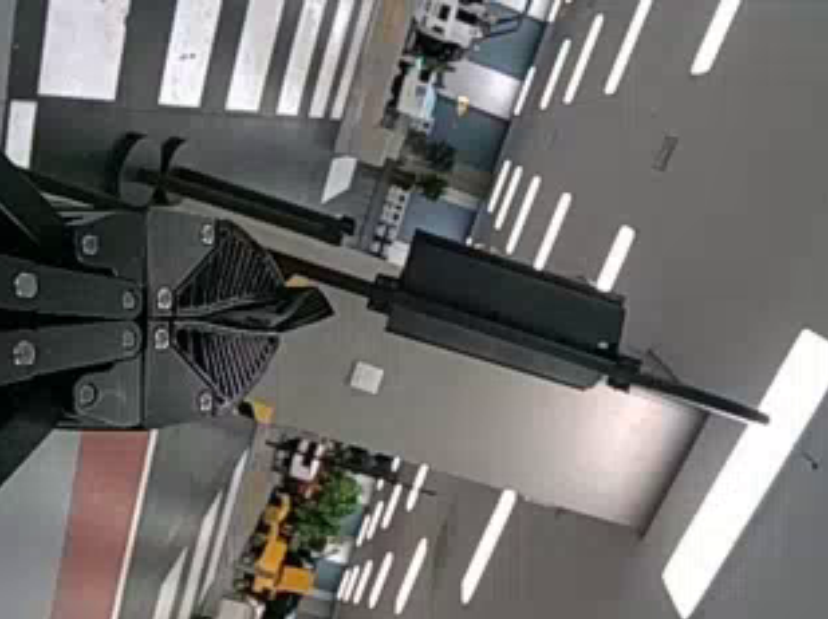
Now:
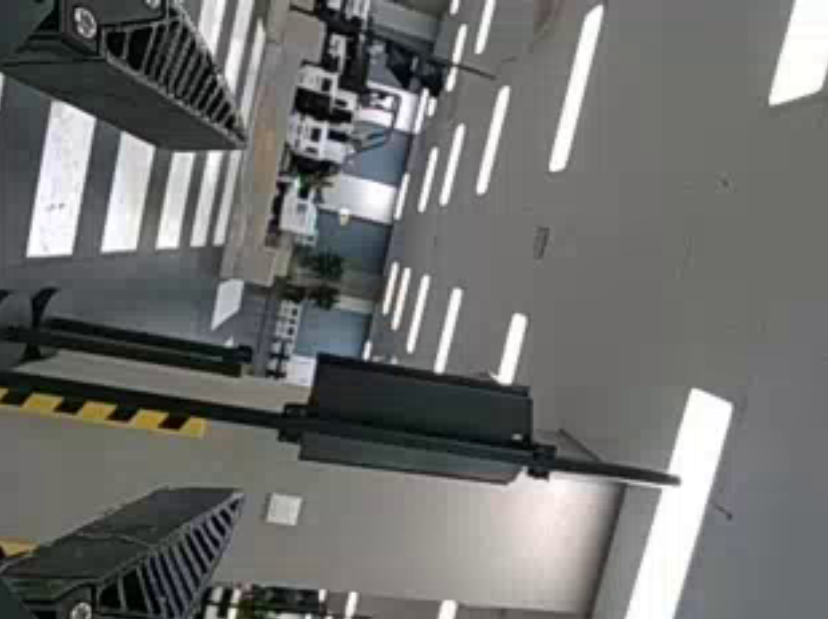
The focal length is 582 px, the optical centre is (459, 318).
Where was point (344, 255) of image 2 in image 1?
[457, 147]
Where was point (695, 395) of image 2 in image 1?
[805, 337]
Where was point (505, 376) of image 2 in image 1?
[602, 287]
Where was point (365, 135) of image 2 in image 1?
[496, 19]
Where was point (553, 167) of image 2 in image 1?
[695, 69]
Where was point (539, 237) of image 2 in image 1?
[665, 146]
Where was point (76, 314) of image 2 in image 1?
[199, 167]
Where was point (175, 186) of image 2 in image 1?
[299, 50]
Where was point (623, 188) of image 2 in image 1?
[772, 99]
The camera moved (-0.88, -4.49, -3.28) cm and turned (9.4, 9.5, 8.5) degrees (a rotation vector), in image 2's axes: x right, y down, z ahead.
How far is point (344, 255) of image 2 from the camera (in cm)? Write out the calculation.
Match in image 1: (457, 147)
Lens distortion: small
Corrected for the turn = (457, 147) rotated by (-9.4, -9.5, -8.5) degrees = (343, 254)
Parallax in x = 343 - 344 = -1 px, too small to triangulate
Estimated depth ≈ 1060.7 cm
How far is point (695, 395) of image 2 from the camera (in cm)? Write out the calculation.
Match in image 1: (805, 337)
Lens distortion: small
Corrected for the turn = (805, 337) rotated by (-9.4, -9.5, -8.5) degrees = (694, 387)
Parallax in y = 387 - 395 = -8 px, too small to triangulate
Estimated depth ≈ 235.5 cm
